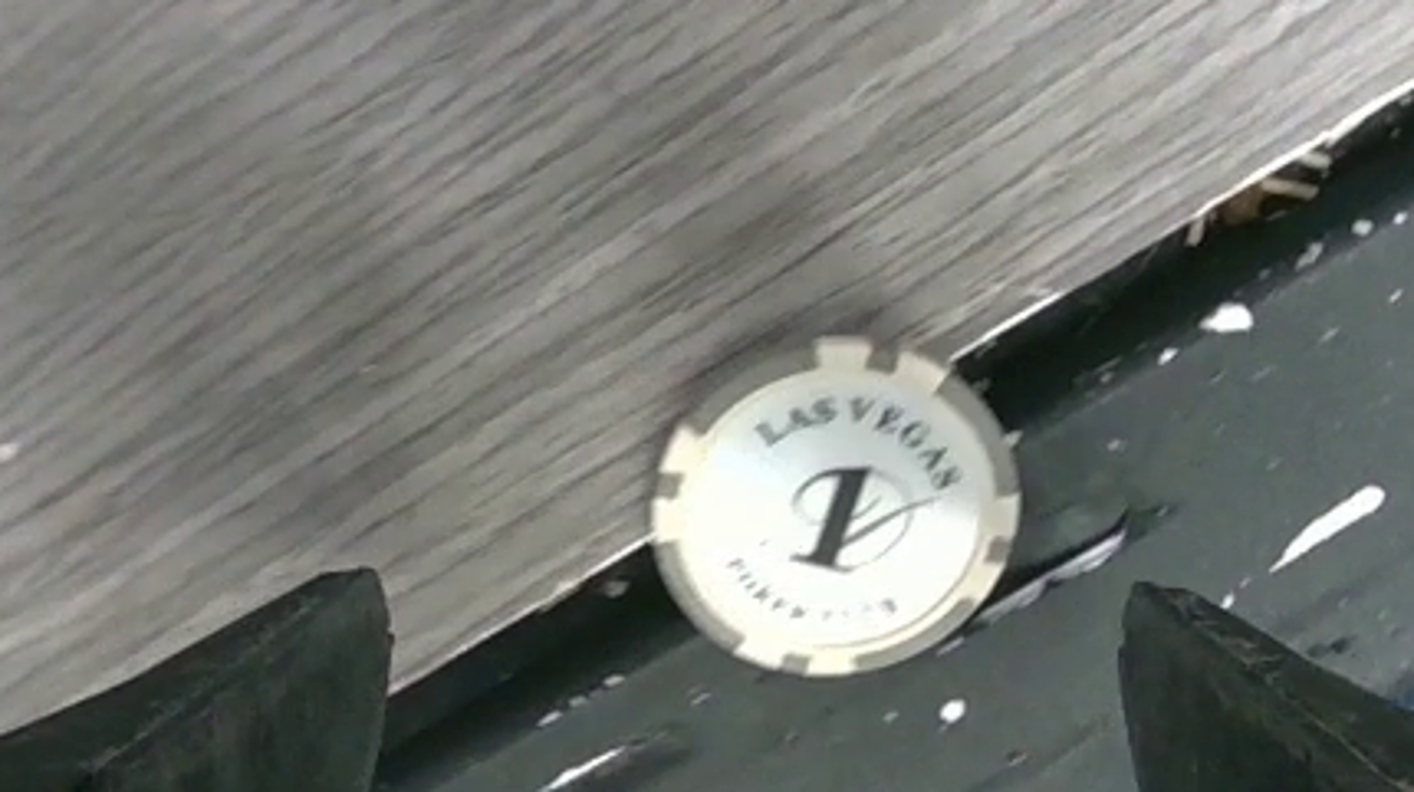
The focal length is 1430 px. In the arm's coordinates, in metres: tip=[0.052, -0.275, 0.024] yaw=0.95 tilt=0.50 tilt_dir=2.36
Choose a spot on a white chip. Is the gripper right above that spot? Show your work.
White chip: pixel (836, 478)
Where the gripper would land: (736, 585)
Gap right in the picture ≈ 0.011 m
Gap up in the picture ≈ 0.013 m
Picture right, in the arm's axes = (cos(yaw), sin(yaw)) = (cos(0.95), sin(0.95)) = (0.582, 0.813)
Picture up, in the arm's axes = (-sin(yaw), cos(yaw)) = (-0.813, 0.582)
Move = gap right × picture right + gap up × picture up = 0.011 × (0.582, 0.813) + 0.013 × (-0.813, 0.582) = (-0.004, 0.017) m
Goal = tip + move = (0.052, -0.275) + (-0.004, 0.017) = (0.048, -0.258) m
Distance to move = √((-0.004)² + 0.017²) = 0.017 m
Lined up (within 0.02 m)? 0.017 < 0.02, so yes
